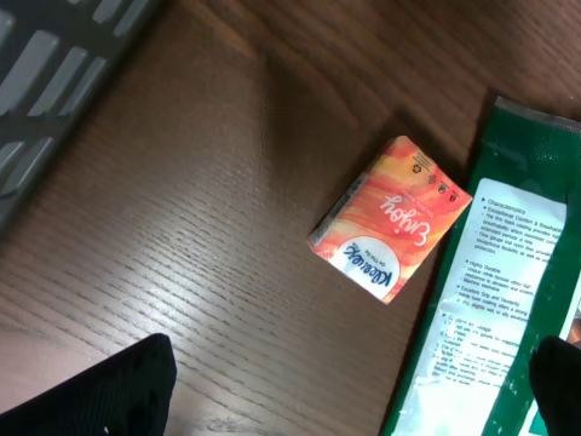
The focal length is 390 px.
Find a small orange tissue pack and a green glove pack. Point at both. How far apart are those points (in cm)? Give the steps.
Small orange tissue pack: at (377, 235), depth ≈ 20.2 cm
Green glove pack: at (573, 229), depth ≈ 21.8 cm
Difference in the image plane ≈ 11.1 cm
Depth difference = 21.8 - 20.2 = 1.6 cm
Total distance = √(difference in the image plane² + depth difference²) = √(11.1² + 1.6²) = 11.2 cm
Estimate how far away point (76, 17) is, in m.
0.111
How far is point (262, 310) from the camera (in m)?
0.226
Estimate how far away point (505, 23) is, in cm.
22.6
